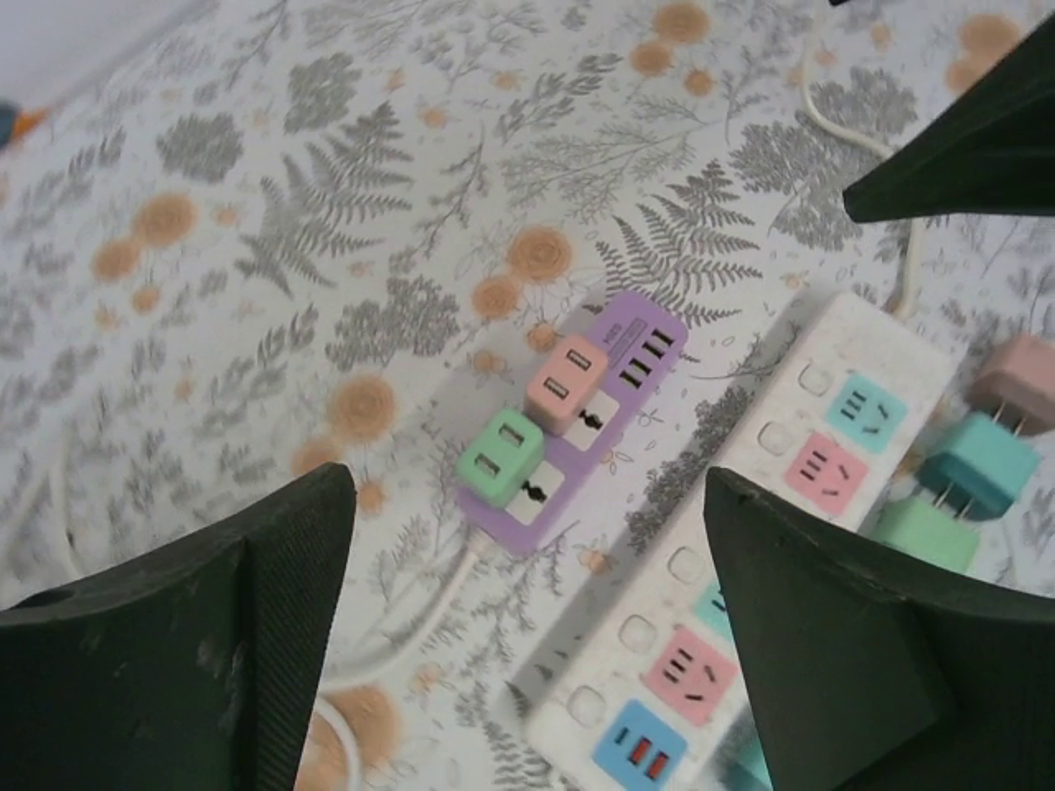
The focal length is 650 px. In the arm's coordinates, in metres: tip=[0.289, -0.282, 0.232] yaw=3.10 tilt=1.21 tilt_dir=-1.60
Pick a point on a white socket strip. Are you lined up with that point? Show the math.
White socket strip: at (859, 386)
Going straight down, the gripper lands at: (544, 562)
Offset right in the picture ≈ 0.173 m
Offset up in the picture ≈ 0.090 m
Picture right, in the arm's axes = (cos(yaw), sin(yaw)) = (cos(3.10), sin(3.10)) = (-0.999, 0.042)
Picture up, in the arm's axes = (-sin(yaw), cos(yaw)) = (-0.042, -0.999)
Move = offset right × picture right + offset up × picture up = 0.173 × (-0.999, 0.042) + 0.090 × (-0.042, -0.999) = (-0.177, -0.083) m
Goal = tip + move = (0.289, -0.282) + (-0.177, -0.083) = (0.112, -0.365) m
Length of the move = √((-0.177)² + (-0.083)²) = 0.195 m
Lined up (within 0.02 m)? 0.195 ≥ 0.02, so no
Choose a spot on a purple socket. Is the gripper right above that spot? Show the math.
Purple socket: at (643, 338)
Going straight down, the gripper lands at: (544, 562)
Offset right in the picture ≈ 0.057 m
Offset up in the picture ≈ 0.119 m
Picture right, in the arm's axes = (cos(yaw), sin(yaw)) = (cos(3.10), sin(3.10)) = (-0.999, 0.042)
Picture up, in the arm's axes = (-sin(yaw), cos(yaw)) = (-0.042, -0.999)
Move = offset right × picture right + offset up × picture up = 0.057 × (-0.999, 0.042) + 0.119 × (-0.042, -0.999) = (-0.062, -0.116) m
Goal = tip + move = (0.289, -0.282) + (-0.062, -0.116) = (0.227, -0.398) m
Length of the move = √((-0.062)² + (-0.116)²) = 0.132 m
Lined up (within 0.02 m)? 0.132 ≥ 0.02, so no
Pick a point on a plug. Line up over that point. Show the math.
Plug: at (497, 465)
Going straight down, the gripper lands at: (544, 562)
Offset right in the picture ≈ -0.020 m
Offset up in the picture ≈ 0.037 m
Picture right, in the arm's axes = (cos(yaw), sin(yaw)) = (cos(3.10), sin(3.10)) = (-0.999, 0.042)
Picture up, in the arm's axes = (-sin(yaw), cos(yaw)) = (-0.042, -0.999)
Move = offset right × picture right + offset up × picture up = -0.020 × (-0.999, 0.042) + 0.037 × (-0.042, -0.999) = (0.018, -0.038) m
Goal = tip + move = (0.289, -0.282) + (0.018, -0.038) = (0.307, -0.320) m
Length of the move = √(0.018² + (-0.038)²) = 0.042 m
Lined up already (within 0.02 m)? 0.042 ≥ 0.02, so no
